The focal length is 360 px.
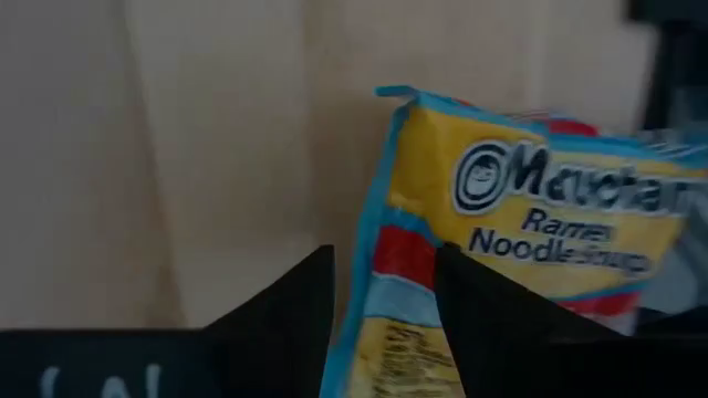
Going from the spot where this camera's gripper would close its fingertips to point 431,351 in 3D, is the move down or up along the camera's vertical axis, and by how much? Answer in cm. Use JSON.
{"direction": "down", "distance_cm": 3.0}

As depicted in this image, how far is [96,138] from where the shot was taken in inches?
4.12

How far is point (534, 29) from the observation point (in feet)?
0.50

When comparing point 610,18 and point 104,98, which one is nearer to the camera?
point 104,98

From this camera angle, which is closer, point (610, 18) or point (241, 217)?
point (241, 217)

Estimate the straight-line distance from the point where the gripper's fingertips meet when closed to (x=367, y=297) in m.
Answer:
0.01

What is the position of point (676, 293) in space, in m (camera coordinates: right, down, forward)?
(0.128, 0.037, 0.142)

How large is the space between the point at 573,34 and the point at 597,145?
7.8 cm

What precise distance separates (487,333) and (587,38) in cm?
15.7

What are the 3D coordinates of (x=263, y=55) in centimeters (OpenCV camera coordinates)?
(-3.0, -4.8, 11.6)

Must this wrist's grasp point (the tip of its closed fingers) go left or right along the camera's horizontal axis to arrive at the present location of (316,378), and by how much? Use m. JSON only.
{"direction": "left", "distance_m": 0.019}

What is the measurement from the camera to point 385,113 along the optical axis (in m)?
0.14

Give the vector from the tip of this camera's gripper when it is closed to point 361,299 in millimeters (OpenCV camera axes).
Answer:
(-9, 11, 3)

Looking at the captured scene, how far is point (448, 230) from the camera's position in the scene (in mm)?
109

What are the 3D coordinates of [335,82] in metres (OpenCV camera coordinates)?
(-0.007, -0.042, 0.127)

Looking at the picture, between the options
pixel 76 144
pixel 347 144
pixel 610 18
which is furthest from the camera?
pixel 610 18

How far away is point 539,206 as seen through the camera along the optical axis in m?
0.11

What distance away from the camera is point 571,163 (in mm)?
111

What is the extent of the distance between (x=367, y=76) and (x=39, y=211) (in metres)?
0.11

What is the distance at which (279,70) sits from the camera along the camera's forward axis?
0.390 feet

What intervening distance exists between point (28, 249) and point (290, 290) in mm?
89

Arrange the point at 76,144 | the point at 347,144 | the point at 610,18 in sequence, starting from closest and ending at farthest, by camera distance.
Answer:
1. the point at 76,144
2. the point at 347,144
3. the point at 610,18

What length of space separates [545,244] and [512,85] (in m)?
0.07

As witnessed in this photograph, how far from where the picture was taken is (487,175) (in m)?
0.11

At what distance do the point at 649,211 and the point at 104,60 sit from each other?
0.18 metres

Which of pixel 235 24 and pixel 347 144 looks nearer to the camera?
pixel 235 24

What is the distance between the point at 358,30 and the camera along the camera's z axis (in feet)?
0.41
